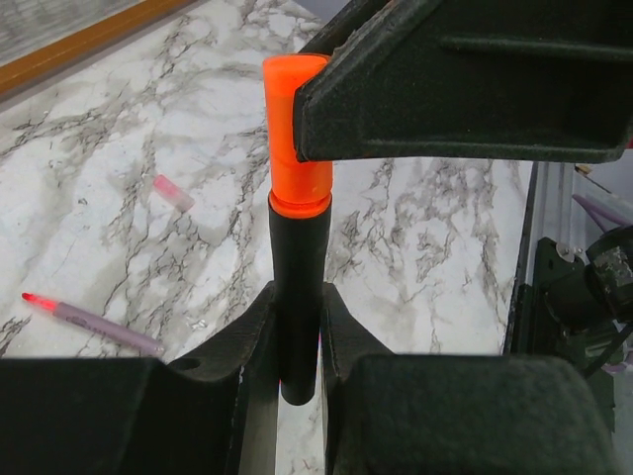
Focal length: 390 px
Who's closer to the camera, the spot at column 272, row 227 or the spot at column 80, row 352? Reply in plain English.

Measured from the camera, the closer of the spot at column 272, row 227 and the spot at column 80, row 352 is the spot at column 272, row 227.

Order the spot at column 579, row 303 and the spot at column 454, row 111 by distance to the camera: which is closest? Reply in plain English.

Between the spot at column 579, row 303 and the spot at column 454, row 111, the one that comes first in depth is the spot at column 454, row 111.

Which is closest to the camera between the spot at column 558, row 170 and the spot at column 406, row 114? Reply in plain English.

When the spot at column 558, row 170 and the spot at column 406, row 114 are compared by distance to the camera, the closer is the spot at column 406, row 114.

